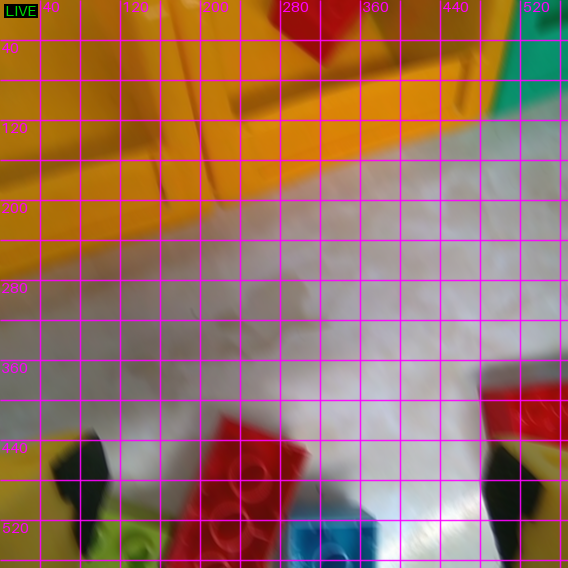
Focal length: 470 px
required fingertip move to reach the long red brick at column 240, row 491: Left 2 cm; down 6 cm; forward 4 cm
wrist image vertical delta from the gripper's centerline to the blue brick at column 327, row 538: Down 8 cm
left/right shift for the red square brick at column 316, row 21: Right 1 cm
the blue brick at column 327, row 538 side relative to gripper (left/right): Right
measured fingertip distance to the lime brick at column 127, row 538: 9 cm
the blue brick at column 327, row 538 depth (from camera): 16 cm
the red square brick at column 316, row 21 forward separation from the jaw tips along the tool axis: 15 cm
